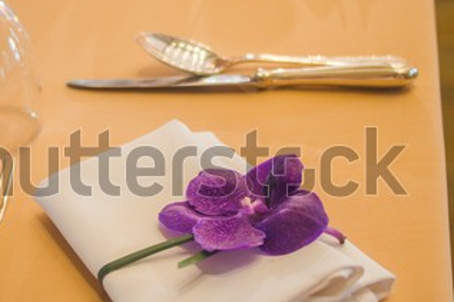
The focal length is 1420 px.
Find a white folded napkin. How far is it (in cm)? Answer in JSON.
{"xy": [212, 289], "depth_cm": 67.5}
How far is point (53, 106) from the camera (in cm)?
88.2
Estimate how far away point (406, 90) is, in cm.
86.1
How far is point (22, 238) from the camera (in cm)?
75.8
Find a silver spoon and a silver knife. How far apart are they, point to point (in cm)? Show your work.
Silver spoon: pixel (216, 65), depth: about 89.8 cm
Silver knife: pixel (267, 79), depth: about 87.1 cm
Offset across the image: about 3.2 cm
Depth offset = 89.8 - 87.1 = 2.7 cm
Straight-line distance = sqrt(offset across the image^2 + depth offset^2) = sqrt(3.2^2 + 2.7^2) = 4.2 cm
